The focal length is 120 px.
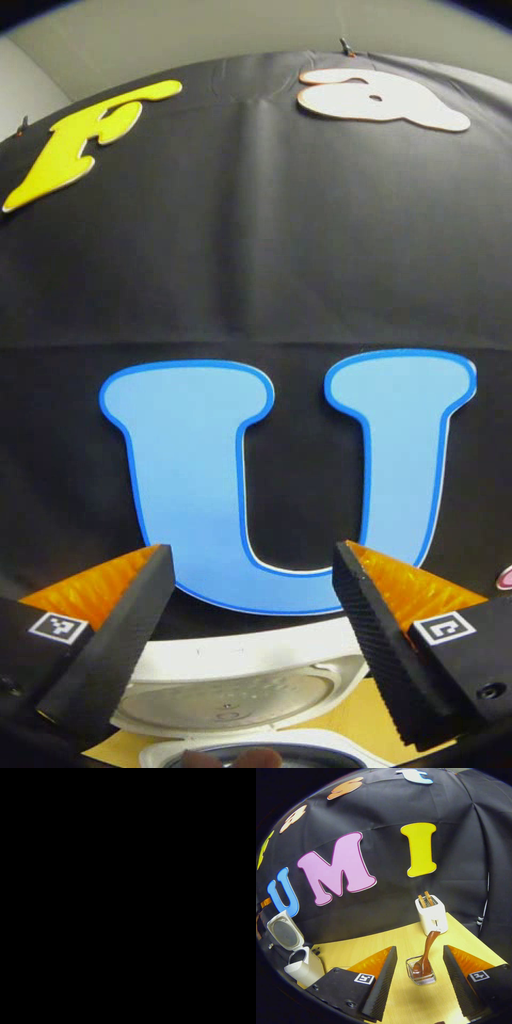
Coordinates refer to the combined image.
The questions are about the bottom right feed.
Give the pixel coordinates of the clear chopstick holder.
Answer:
(421, 972)

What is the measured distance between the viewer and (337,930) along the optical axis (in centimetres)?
65.5

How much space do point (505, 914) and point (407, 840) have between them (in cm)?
68.3

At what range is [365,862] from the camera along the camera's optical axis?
0.493 metres

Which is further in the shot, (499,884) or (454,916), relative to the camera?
(454,916)

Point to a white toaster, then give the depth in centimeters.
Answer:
(432, 914), 45.4 centimeters

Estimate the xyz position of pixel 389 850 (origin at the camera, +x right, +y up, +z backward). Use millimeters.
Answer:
(13, 231, -482)

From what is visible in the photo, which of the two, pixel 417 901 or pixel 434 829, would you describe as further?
pixel 417 901

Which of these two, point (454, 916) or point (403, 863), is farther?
point (454, 916)

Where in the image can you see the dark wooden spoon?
(429, 944)

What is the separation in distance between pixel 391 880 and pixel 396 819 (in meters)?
0.339

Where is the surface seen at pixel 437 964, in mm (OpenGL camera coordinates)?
(180, -293, -318)

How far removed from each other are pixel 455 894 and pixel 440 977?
52.6cm

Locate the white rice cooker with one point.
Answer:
(302, 968)

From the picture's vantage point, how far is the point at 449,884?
57.3 centimetres

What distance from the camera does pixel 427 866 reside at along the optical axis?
53.9 cm

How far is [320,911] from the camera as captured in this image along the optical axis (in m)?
0.569

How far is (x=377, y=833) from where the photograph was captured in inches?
17.34

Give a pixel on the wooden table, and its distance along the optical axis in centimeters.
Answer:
(371, 945), 59.0 centimeters

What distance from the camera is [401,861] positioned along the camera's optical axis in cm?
51.2

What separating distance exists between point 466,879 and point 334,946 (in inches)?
38.56

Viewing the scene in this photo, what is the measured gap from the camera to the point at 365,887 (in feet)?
1.785
